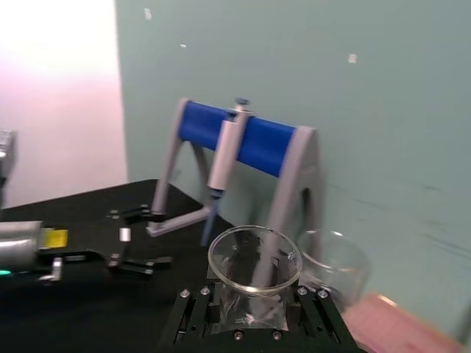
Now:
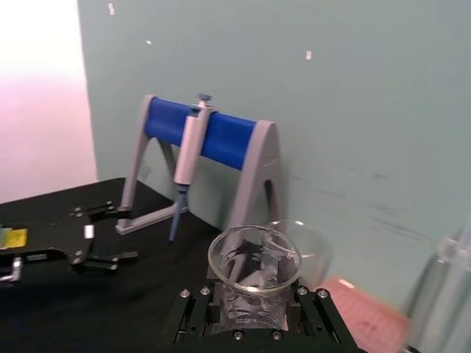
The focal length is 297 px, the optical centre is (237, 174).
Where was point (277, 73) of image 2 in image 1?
[317, 77]
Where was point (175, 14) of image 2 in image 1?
[211, 18]
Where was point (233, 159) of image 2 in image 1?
[271, 165]
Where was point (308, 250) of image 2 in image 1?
[346, 264]
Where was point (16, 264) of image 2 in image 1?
[56, 264]
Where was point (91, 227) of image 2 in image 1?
[127, 230]
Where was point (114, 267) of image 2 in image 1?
[149, 271]
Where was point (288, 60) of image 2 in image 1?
[330, 64]
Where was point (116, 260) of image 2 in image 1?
[151, 265]
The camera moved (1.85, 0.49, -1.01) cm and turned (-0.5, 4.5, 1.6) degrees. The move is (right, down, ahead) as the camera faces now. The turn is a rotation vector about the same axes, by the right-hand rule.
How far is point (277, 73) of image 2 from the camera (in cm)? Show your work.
In image 1: (317, 77)
Lens distortion: small
Without the rotation = (317, 77) rotated by (0.5, -4.5, -1.6) degrees = (290, 74)
Disparity in x = 290 - 277 = 13 px
Pixels from centre = 290 - 237 = 53 px
Depth = (focal length · move right - pixels from centre · move ahead) / disparity = (297 · 1.85 - 53 · (-1.01)) / 13 = (549.45 - (-53.53)) / 13 = 602.98 / 13 = 46.4 cm
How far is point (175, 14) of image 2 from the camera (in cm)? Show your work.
In image 1: (211, 18)
Lens distortion: small
Without the rotation = (211, 18) rotated by (0.5, -4.5, -1.6) degrees = (183, 14)
Disparity in x = 183 - 175 = 8 px, too small to triangulate
Depth ≈ 59.7 cm
